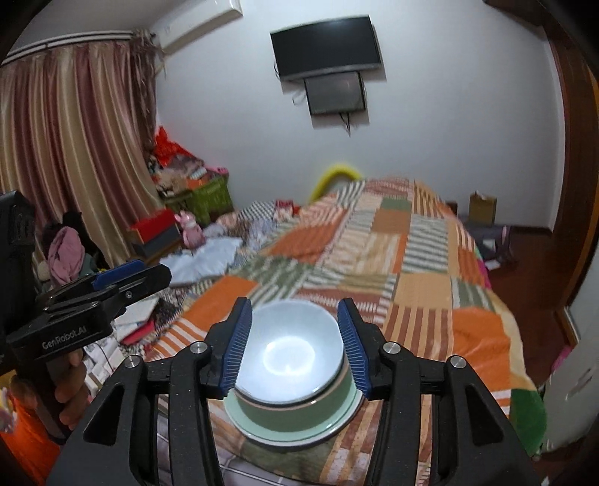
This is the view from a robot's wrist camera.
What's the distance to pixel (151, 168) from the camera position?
Close to 1.76 metres.
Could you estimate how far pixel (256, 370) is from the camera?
0.26 metres, roughly.
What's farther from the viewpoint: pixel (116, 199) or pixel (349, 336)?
Pixel (116, 199) lies farther out.
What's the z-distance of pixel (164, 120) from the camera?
Around 1.82 metres.
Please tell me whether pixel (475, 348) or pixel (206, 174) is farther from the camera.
Pixel (206, 174) is further away.
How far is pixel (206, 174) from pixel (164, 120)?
Estimated: 0.83 metres.
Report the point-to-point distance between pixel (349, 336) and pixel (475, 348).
Roughly 0.30 metres.
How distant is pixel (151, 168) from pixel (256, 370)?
Close to 2.15 metres.
